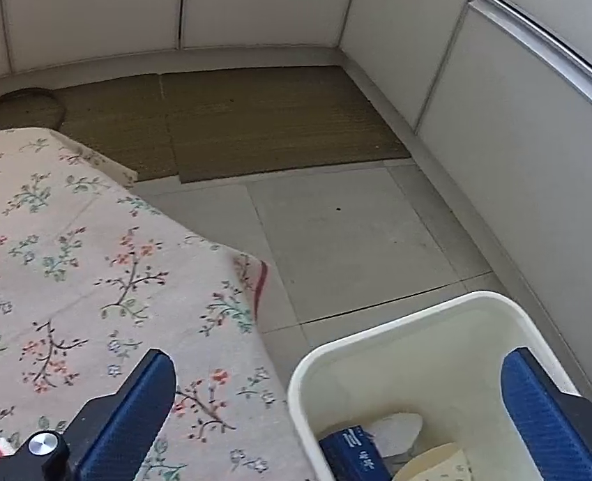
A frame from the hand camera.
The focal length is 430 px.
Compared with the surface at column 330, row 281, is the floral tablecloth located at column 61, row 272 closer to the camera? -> yes
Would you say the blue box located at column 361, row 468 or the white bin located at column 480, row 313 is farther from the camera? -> the blue box
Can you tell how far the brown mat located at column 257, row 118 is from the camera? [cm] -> 89.5 centimetres
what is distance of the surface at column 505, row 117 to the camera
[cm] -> 57.7 centimetres
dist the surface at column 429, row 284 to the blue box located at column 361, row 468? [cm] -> 35.2 centimetres
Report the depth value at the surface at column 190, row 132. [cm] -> 83.6 centimetres
